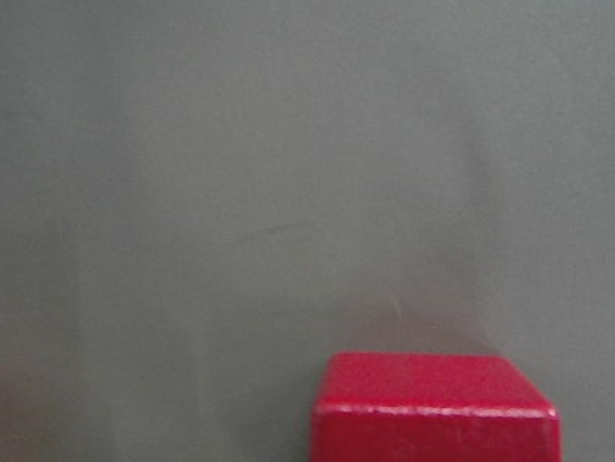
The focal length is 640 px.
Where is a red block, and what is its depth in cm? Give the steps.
Pixel: (390, 411)
Endpoints: (313, 413), (556, 413)
Span in the image = 556 - 313 = 243 px
Actual span ≈ 4.8 cm
Depth = focal length · actual span / span in the image = 640 · 4.8 / 243 = 12.6 cm
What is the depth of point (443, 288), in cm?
17.9
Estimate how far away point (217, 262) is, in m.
0.182
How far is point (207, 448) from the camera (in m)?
0.176
